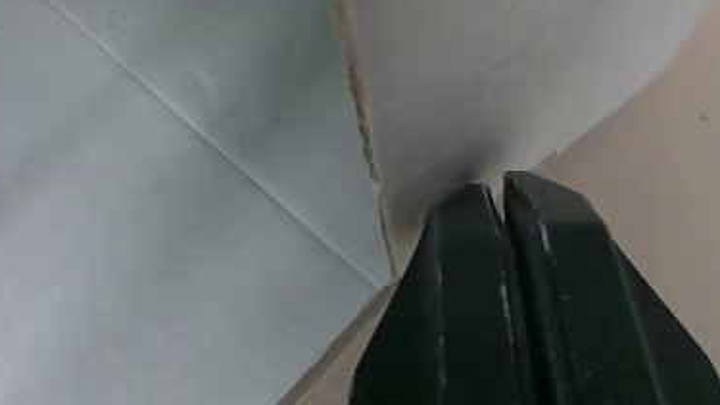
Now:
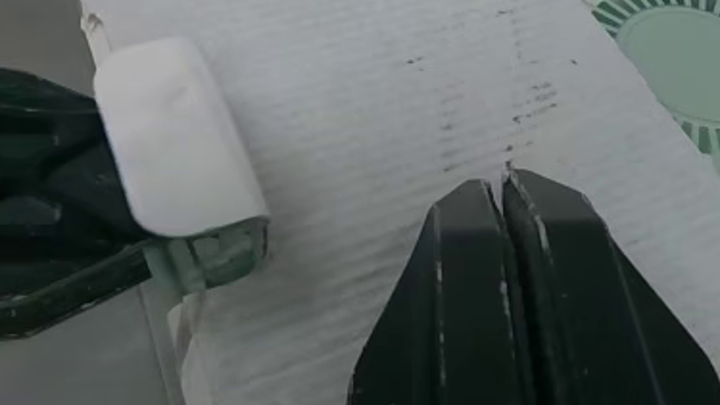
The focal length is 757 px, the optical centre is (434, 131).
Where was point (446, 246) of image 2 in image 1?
on the gripper
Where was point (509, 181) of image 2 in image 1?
on the gripper
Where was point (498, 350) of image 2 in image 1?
on the gripper
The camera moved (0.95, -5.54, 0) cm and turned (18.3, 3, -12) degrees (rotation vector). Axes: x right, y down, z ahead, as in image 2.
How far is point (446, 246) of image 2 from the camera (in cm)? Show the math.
Same point in image 1: it moves with the camera, so can't triangulate
Depth ~ 8.1 cm
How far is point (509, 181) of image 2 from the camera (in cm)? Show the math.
Same point in image 1: it moves with the camera, so can't triangulate
Depth ~ 10.2 cm
